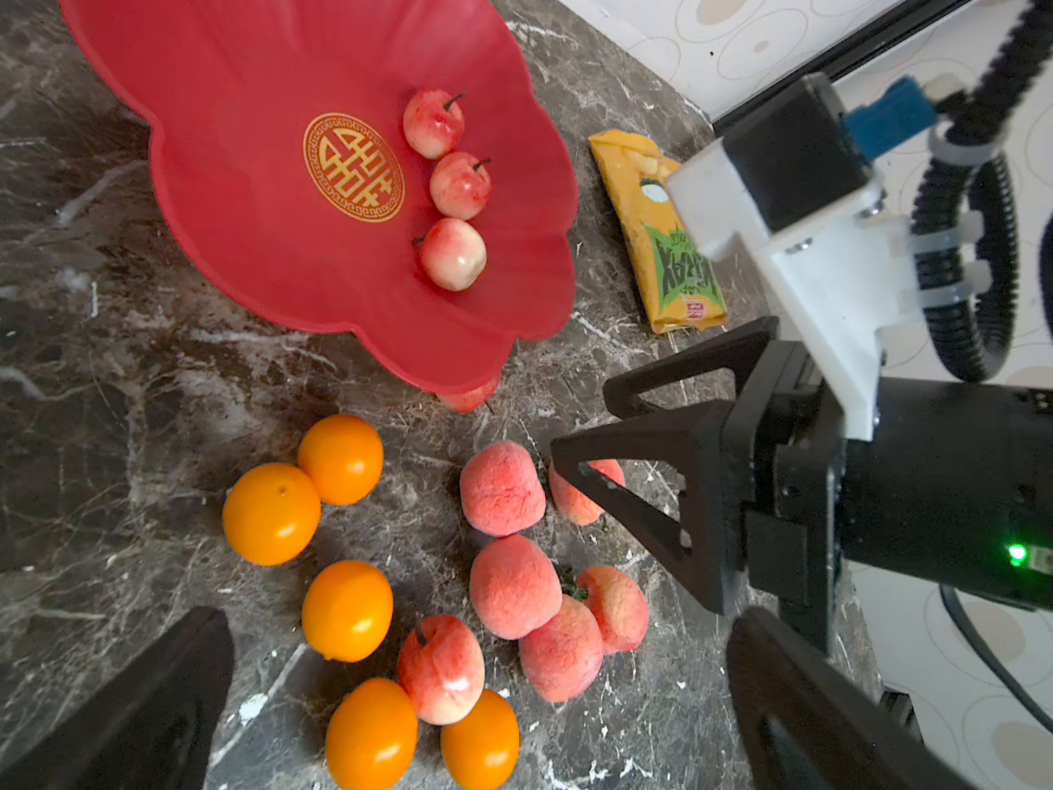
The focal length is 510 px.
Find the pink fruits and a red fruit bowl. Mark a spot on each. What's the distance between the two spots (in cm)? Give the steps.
Pink fruits: at (514, 586), depth ≈ 22.6 cm
Red fruit bowl: at (228, 46), depth ≈ 23.8 cm
Gap across the image ≈ 26.5 cm
Depth gap = 23.8 - 22.6 = 1.2 cm
Distance = sqrt(gap across the image^2 + depth gap^2) = sqrt(26.5^2 + 1.2^2) = 26.5 cm
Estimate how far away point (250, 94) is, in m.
0.245
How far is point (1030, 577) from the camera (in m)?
0.128
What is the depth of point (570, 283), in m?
0.293
